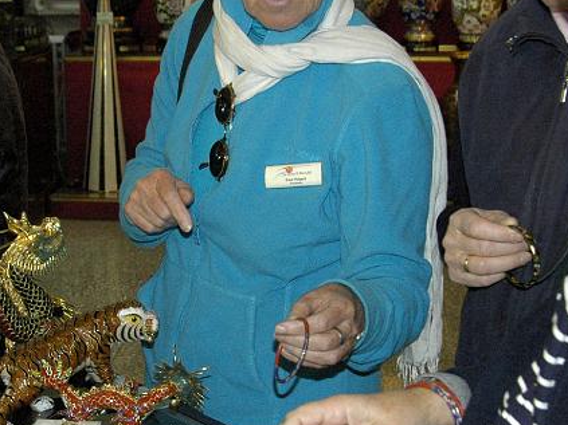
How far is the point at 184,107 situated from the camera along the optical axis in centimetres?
210

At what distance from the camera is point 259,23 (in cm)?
201

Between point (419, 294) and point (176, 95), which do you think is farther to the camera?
point (176, 95)

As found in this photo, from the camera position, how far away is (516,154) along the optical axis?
1782mm

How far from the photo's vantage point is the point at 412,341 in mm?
1947

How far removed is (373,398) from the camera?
56.4 inches

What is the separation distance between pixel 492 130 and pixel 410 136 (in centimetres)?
14

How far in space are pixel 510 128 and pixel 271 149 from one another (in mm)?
414

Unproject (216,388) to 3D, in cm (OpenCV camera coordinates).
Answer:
(-13, 33, 195)

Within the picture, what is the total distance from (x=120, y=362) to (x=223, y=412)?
234cm

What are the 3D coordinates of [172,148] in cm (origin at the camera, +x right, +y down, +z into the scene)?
(-22, -13, 208)

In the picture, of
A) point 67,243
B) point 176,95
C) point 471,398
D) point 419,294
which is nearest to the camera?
point 471,398

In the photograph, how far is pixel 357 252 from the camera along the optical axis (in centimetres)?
182

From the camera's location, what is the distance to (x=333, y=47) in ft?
6.28

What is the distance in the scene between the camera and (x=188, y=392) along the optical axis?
1.88 metres

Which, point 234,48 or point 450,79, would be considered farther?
point 450,79

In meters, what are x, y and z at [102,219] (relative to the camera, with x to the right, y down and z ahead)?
(-1.16, 0.04, 6.54)

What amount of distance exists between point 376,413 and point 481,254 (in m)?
0.36

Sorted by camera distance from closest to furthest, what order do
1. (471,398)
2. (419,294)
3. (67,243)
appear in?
(471,398), (419,294), (67,243)

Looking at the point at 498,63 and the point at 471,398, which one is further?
the point at 498,63

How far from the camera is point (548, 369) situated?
1145mm

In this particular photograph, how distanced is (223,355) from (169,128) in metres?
0.53

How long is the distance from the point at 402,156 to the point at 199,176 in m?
0.39
